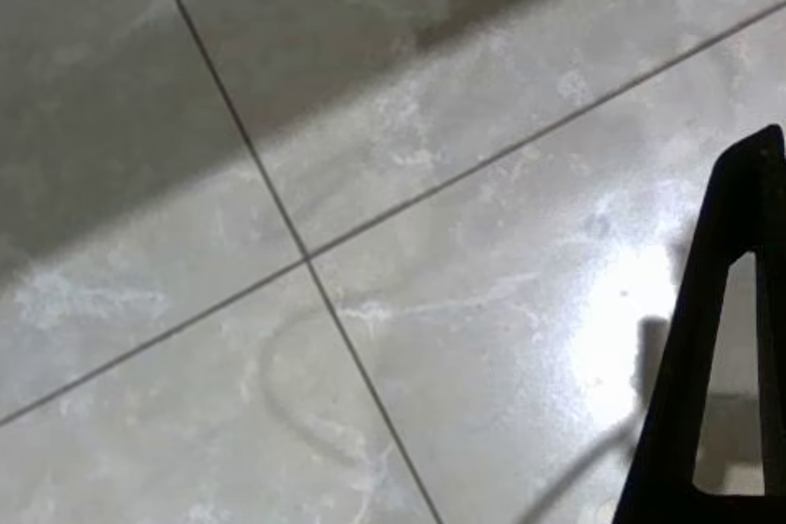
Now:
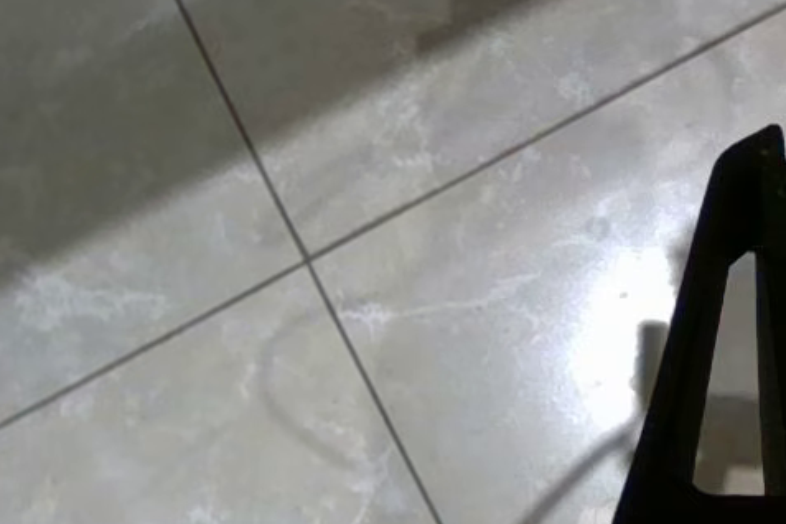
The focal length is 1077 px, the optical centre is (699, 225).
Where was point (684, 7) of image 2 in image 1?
[685, 4]
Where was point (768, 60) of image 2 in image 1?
[769, 57]
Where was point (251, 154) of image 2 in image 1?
[250, 151]
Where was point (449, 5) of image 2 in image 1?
[448, 2]
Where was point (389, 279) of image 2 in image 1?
[389, 277]
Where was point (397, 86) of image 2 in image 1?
[397, 83]
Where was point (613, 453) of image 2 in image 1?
[613, 451]
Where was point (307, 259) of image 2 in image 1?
[306, 257]
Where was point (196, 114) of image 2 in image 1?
[195, 111]
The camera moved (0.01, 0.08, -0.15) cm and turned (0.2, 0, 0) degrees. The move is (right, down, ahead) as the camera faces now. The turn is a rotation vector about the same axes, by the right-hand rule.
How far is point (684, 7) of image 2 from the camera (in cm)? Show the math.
In image 1: (685, 4)
Lens distortion: small
Corrected for the turn = (685, 4) rotated by (-0.2, 0, 0) degrees = (685, 8)
Shift in x = 685 - 684 = 1 px, too small to triangulate
Depth by eye ≈ 68.7 cm
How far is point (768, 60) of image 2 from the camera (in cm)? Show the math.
In image 1: (769, 57)
Lens distortion: small
Corrected for the turn = (769, 57) rotated by (-0.2, 0, 0) degrees = (769, 61)
Shift in x = 769 - 768 = 1 px, too small to triangulate
Depth by eye ≈ 68.3 cm
